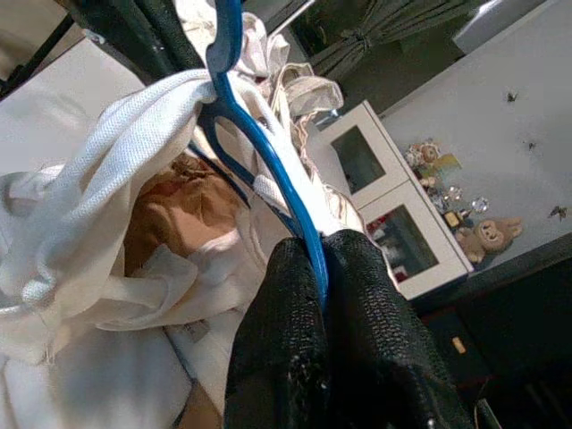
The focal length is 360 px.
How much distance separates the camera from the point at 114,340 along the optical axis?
22.9cm

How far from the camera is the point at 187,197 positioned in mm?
249

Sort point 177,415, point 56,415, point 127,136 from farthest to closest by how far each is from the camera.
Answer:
1. point 177,415
2. point 56,415
3. point 127,136

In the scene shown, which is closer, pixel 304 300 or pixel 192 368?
pixel 304 300

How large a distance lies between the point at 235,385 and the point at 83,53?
41.5 centimetres

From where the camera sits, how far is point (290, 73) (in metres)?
0.66

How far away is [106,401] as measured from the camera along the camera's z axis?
0.20m

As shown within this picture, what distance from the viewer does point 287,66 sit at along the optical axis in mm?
641

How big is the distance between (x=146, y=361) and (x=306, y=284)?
213 millimetres

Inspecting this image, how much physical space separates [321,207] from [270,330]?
0.04m

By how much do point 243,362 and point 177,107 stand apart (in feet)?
0.23

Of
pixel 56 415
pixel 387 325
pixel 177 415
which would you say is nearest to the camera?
pixel 387 325

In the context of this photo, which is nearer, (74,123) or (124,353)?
(124,353)

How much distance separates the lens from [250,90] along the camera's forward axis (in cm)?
11.1

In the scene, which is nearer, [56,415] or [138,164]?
[138,164]

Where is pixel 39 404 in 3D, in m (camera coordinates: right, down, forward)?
(-0.120, 0.095, 0.176)

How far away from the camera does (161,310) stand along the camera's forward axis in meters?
0.20

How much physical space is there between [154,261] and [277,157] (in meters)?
0.15

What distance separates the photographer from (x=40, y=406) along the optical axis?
6.94 inches

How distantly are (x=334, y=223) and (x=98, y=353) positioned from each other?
0.633ft

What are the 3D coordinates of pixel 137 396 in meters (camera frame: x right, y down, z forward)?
(-0.091, 0.115, 0.221)

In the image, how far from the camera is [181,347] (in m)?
0.26

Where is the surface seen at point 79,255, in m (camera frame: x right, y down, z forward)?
(-0.067, 0.014, 0.117)
